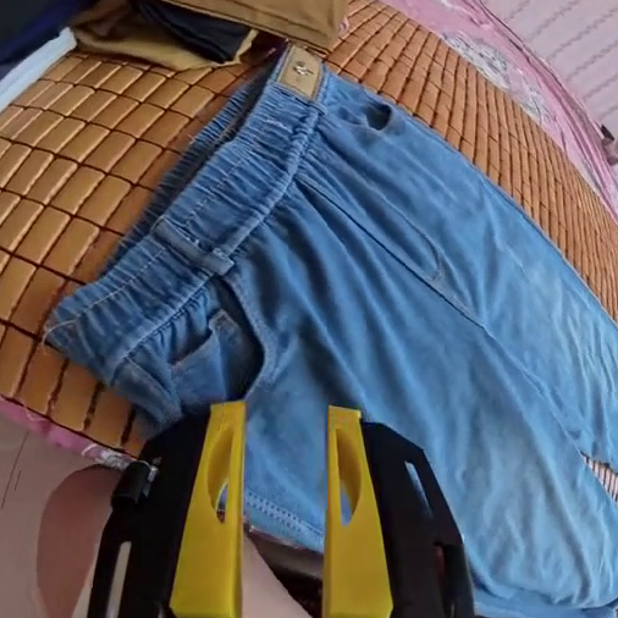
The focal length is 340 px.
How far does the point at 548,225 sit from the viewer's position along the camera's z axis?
411 mm

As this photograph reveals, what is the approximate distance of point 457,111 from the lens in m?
0.397

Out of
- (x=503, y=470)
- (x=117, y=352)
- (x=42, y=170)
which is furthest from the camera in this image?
(x=503, y=470)

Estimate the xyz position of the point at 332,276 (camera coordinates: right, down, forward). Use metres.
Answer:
(0.013, -0.019, 0.197)

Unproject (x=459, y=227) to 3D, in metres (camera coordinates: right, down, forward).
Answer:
(0.128, -0.075, 0.283)

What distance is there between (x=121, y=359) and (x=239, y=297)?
2.50 inches

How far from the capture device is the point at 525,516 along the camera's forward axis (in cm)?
22.2

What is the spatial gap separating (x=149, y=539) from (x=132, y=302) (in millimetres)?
121

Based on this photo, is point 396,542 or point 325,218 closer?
point 396,542

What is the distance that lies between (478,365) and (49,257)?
29.1 centimetres

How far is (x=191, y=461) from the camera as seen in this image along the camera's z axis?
3.28 inches

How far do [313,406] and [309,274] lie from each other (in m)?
0.073

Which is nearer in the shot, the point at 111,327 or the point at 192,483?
the point at 192,483

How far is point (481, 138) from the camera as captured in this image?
0.400 m

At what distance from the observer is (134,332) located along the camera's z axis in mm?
145

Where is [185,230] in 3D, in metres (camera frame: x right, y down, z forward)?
(-0.065, -0.045, 0.179)

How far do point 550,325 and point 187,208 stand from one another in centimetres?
35.7

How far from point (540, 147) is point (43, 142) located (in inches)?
26.77

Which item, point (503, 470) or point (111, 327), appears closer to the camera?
point (111, 327)

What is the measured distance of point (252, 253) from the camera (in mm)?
180

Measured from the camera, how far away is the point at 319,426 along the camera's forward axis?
0.173 meters

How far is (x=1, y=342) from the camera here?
13.9 centimetres

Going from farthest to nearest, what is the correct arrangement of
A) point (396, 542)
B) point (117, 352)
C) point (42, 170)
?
point (42, 170)
point (117, 352)
point (396, 542)
